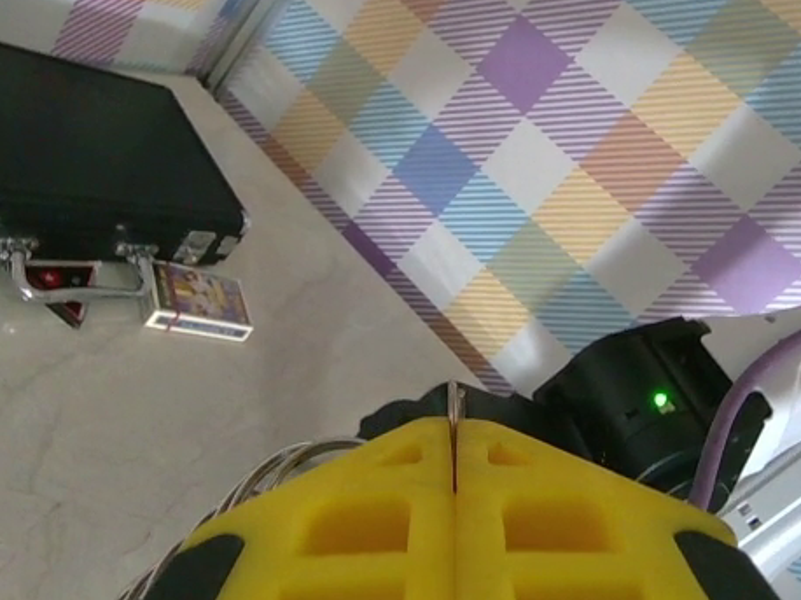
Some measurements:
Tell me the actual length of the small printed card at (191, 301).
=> roughly 83 millimeters
